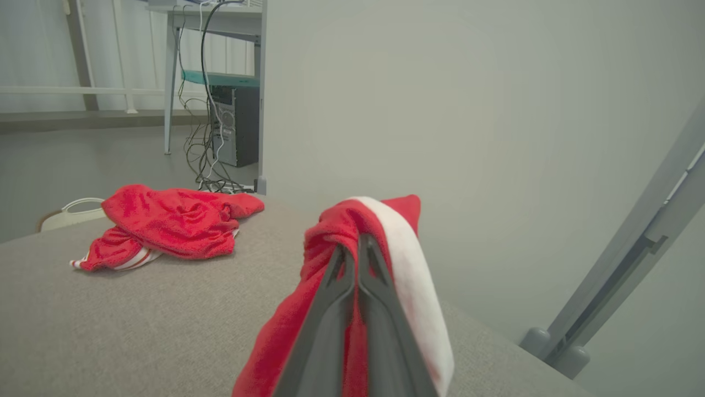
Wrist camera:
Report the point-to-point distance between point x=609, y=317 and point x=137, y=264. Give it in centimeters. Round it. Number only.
73
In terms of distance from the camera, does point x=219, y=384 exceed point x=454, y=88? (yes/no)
no
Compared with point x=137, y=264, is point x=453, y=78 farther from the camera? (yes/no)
yes
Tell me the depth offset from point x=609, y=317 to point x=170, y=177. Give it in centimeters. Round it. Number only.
105
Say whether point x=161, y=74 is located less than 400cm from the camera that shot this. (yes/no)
yes
